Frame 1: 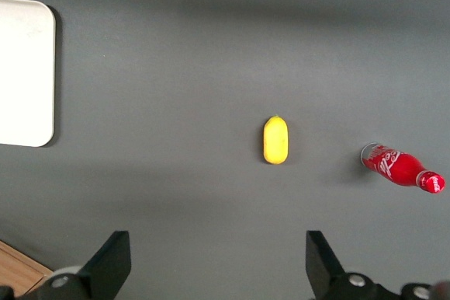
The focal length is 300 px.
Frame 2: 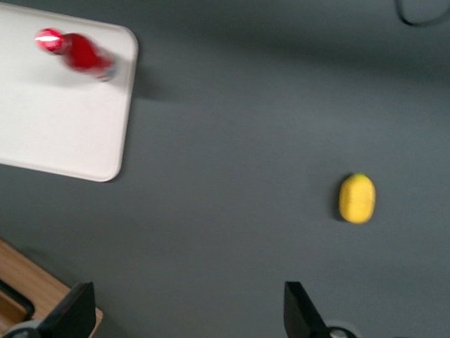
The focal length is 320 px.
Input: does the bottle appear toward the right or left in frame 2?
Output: Left
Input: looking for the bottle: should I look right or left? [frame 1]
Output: Right
